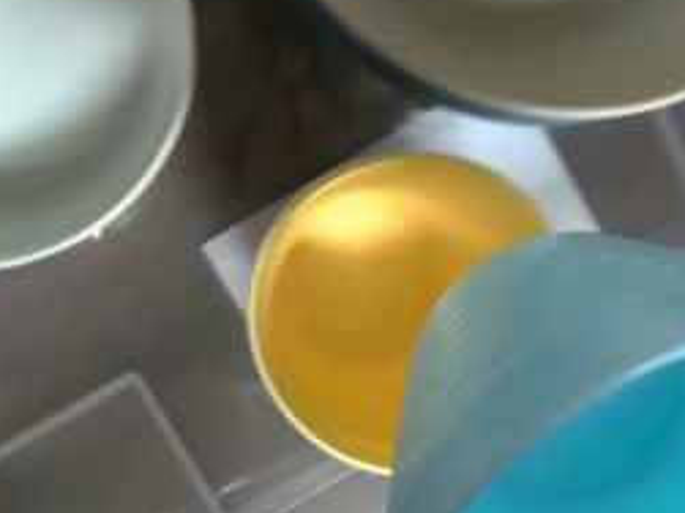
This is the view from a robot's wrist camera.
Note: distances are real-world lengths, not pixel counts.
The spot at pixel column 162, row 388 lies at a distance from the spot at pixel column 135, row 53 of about 11.2 cm.
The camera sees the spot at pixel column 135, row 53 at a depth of 27.3 cm.
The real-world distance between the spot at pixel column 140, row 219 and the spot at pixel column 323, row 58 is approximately 8.2 cm.
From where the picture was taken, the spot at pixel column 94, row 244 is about 29.9 cm away.
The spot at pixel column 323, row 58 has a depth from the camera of 30.3 cm.
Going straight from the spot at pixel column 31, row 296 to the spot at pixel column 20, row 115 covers 6.1 cm.
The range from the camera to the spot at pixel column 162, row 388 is 30.4 cm.
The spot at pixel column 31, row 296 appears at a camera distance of 29.8 cm.
